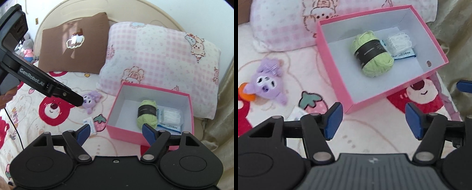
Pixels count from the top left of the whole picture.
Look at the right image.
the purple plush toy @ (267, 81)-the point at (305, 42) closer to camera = purple plush toy @ (267, 81)
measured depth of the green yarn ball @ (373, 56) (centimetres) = 41.2
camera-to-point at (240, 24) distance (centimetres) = 41.0
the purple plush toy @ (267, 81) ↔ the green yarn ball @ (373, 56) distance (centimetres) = 25.8
